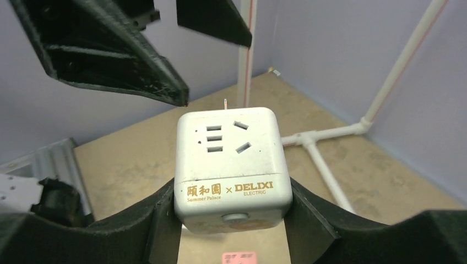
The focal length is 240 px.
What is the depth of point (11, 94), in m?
0.52
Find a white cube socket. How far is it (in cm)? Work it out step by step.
Location: (232, 191)
Endpoints: (175, 175), (286, 166)
Size in the image = √((286 - 175)² + (175 - 166)²) = 111 px
Real size ≈ 5.2 cm
Distance from the camera = focal length × real size / size in the image = 240 × 5.2 / 111 = 11.2 cm
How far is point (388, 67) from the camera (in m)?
0.60
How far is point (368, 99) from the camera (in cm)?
67.9
